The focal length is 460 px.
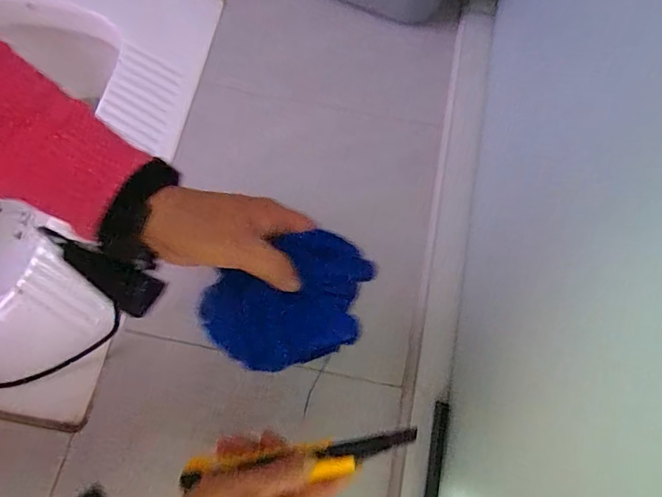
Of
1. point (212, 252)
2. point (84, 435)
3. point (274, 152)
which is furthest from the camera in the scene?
point (274, 152)

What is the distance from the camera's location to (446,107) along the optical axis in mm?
529

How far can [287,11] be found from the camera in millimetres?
595

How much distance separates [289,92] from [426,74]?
0.164 meters

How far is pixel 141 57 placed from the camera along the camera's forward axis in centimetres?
56.2

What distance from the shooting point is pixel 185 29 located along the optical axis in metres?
0.575

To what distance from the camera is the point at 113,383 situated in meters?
0.449

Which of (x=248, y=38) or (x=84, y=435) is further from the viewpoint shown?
(x=248, y=38)

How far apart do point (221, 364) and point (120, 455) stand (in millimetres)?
119

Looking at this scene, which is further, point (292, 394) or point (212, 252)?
point (292, 394)

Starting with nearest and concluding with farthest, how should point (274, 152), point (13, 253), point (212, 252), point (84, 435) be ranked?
point (212, 252) → point (84, 435) → point (274, 152) → point (13, 253)

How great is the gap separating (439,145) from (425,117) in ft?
0.123

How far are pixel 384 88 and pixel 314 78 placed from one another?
3.39 inches

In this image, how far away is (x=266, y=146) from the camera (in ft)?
1.757

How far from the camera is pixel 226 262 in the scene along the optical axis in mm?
308

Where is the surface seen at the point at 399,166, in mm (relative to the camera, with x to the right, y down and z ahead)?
(78, -93, 528)

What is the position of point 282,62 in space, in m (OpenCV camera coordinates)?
(-0.059, -0.228, 0.570)

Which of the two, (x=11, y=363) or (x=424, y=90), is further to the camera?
(x=424, y=90)

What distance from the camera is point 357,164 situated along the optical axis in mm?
535

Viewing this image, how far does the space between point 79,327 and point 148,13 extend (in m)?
0.393

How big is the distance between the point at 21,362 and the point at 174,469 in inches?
7.37

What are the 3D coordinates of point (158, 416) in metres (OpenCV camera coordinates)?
(-0.166, 0.161, 0.440)

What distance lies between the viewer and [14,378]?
17.63 inches
